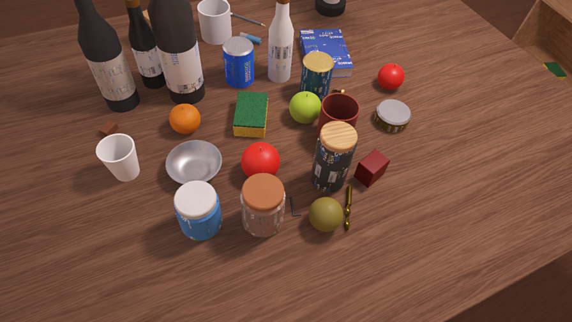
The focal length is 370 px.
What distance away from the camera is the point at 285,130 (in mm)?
892

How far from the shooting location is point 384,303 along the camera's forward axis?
0.67 metres

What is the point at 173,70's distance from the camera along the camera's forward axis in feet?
2.74

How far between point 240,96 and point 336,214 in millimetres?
379

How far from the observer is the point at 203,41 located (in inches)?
42.17

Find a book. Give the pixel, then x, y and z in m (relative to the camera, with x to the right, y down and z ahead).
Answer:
(329, 46), at (0.121, -0.318, 1.041)

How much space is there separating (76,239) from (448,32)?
45.16 inches

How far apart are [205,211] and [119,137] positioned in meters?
0.26

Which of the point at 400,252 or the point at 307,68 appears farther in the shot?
the point at 307,68

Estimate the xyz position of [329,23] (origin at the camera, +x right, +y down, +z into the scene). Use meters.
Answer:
(0.133, -0.425, 1.159)

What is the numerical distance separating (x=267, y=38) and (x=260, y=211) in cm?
63.4

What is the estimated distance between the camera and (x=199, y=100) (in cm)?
93.0

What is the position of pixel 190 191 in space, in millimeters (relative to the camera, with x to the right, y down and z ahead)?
(-169, 55, 664)

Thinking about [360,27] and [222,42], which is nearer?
[222,42]

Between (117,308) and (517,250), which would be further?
(517,250)

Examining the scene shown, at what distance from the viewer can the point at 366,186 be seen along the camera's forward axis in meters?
0.81

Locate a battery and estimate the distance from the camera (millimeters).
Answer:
(251, 38), 1067 millimeters

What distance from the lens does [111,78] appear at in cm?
81.3

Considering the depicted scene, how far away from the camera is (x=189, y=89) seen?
885mm

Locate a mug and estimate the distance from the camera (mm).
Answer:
(214,24), 1014 mm
